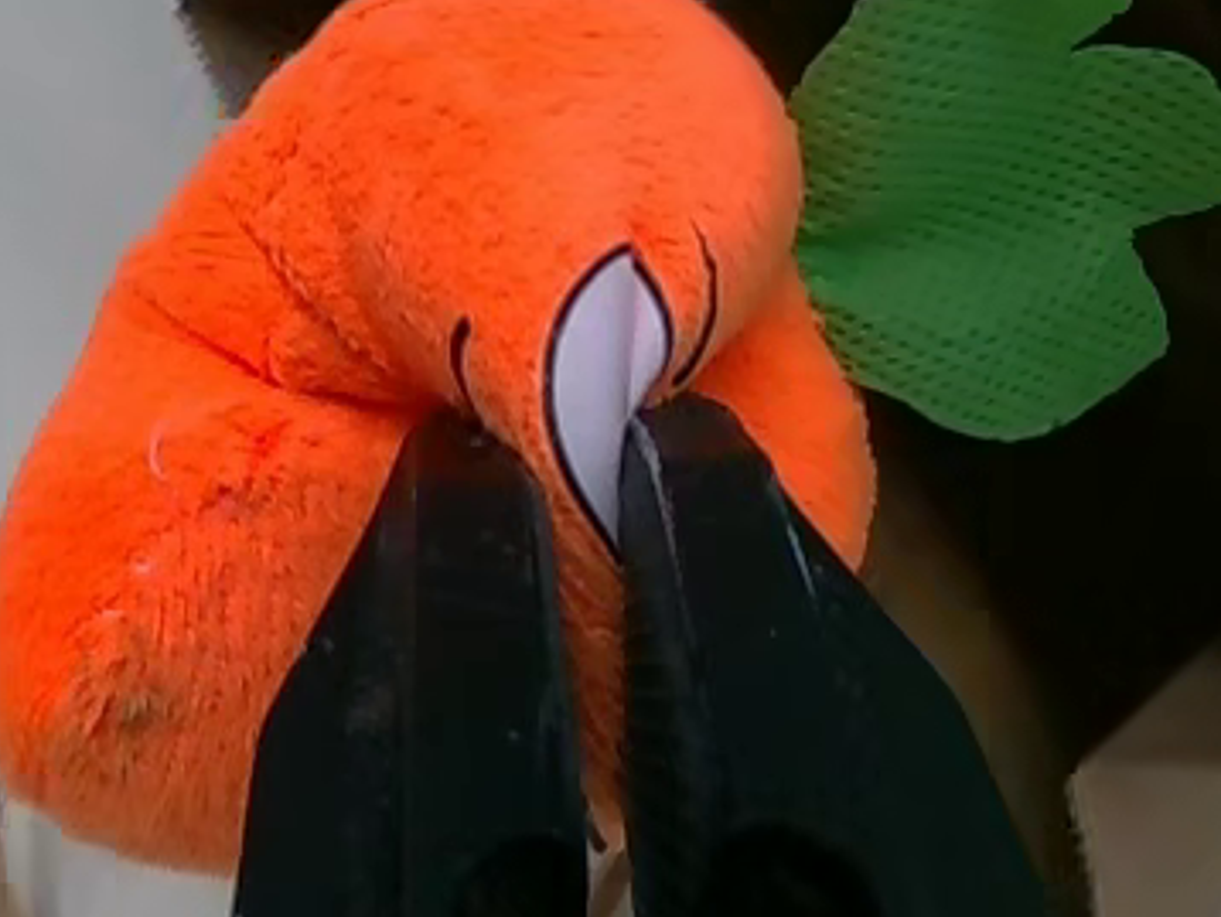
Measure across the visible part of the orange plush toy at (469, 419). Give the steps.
Physical size ~ 7.9 cm
Edges: (73, 833), (779, 98)
Apparent size = sqrt((779 - 73)**2 + (833 - 98)**2) = 1019 px
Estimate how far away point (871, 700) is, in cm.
6.6
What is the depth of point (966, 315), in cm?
12.5
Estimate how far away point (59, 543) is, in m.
0.103
